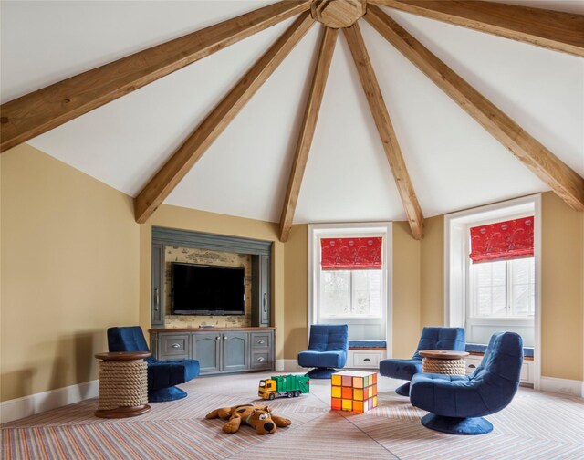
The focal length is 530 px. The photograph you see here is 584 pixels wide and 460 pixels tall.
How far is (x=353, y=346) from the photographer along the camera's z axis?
7.82 m

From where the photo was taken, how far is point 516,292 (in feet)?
22.9

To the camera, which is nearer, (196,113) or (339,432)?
(339,432)

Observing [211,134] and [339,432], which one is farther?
[211,134]

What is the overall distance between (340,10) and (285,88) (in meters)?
1.31

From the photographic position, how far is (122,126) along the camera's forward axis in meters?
5.37

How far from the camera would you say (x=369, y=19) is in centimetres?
492

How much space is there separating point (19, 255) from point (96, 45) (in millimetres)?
1955

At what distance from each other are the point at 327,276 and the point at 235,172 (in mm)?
2447

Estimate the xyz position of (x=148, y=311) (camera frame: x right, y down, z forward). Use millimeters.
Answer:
(-1832, 1041, 6777)

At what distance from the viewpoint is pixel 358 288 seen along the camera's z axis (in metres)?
8.37

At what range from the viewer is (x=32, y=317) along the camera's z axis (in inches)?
190

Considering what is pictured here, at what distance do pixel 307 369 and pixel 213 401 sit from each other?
2677 millimetres

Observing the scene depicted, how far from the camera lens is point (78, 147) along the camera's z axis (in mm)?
5277

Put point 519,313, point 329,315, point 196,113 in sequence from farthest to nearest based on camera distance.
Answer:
point 329,315
point 519,313
point 196,113

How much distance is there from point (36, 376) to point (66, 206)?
165cm

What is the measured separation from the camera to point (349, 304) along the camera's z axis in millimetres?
8359

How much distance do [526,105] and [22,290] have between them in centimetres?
499

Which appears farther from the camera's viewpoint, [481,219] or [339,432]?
[481,219]

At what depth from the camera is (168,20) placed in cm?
418

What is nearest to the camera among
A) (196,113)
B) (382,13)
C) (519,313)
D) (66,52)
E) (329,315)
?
(66,52)

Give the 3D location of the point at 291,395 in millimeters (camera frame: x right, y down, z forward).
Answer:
(-5, 1751, 5621)

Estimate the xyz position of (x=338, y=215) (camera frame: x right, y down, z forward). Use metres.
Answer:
(0.71, -0.21, 8.07)
